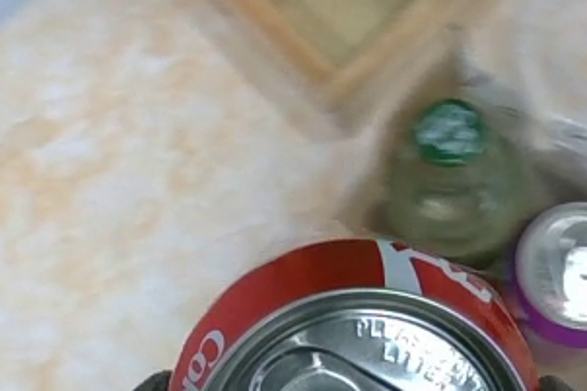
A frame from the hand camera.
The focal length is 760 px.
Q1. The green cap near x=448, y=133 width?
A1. 1.0 in

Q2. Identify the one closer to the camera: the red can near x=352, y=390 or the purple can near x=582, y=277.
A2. the red can

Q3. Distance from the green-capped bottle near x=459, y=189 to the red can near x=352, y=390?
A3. 7.6 in

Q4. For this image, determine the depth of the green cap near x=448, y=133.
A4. 10.9 in

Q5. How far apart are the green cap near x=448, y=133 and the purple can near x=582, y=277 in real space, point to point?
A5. 3.5 in

